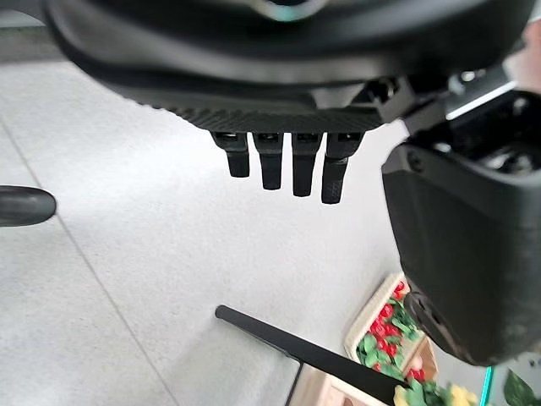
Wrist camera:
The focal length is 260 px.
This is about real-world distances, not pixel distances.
Distance of the spot at (x=32, y=161) relative to the spot at (x=112, y=216)? Tell me briefly.
I get 144 millimetres.
Distance to the spot at (x=161, y=370) exceeds distance to the spot at (x=264, y=157) by how much? Tell me briefly.
by 363 millimetres
The spot at (x=32, y=161) — depth? Tell me briefly.
Close to 415 millimetres.
dist the spot at (x=99, y=149) to the spot at (x=13, y=348)? Tell me briefly.
Just about 346 millimetres.
So how far is the spot at (x=264, y=157) from the spot at (x=161, y=370)? Tell me briefly.
About 554 millimetres, straight-line.
I'd like the distance from the camera to the spot at (x=13, y=348). Tell me briefly.
I'd estimate 386 millimetres.
The spot at (x=384, y=361) vs the spot at (x=99, y=149): is the first one farther from the camera?
yes
What's the distance from my viewpoint to the spot at (x=112, y=216)? Tell me briefly.
I'd estimate 485 millimetres.
